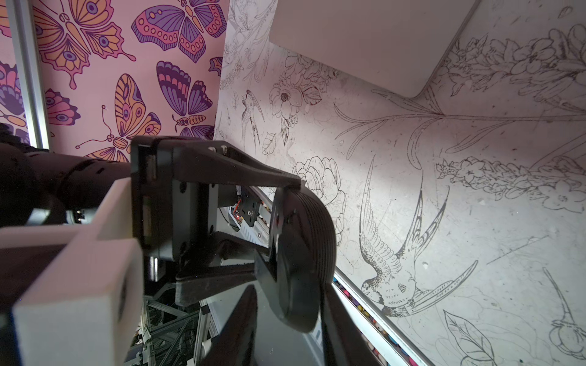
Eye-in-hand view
Range to the surface at [318, 250]? I need it in cm. Tell me briefly. 10.7 centimeters from the camera.
Q: distance between the surface at [122, 134] and the surface at [318, 250]? I need it in cm. Tell me briefly. approx 71.7 centimeters
Length of the straight line joining the surface at [240, 32] and the surface at [274, 40]? I need it in cm. Tell me briefly. approx 16.1 centimeters
What's the depth to the surface at [517, 339]? I need it in cm. Answer in a sentence. It's roughly 16.2 centimeters from the lens.
Pick the farther one: the surface at [316, 337] or the surface at [433, 49]. Tell me briefly. The surface at [316, 337], I'd say.
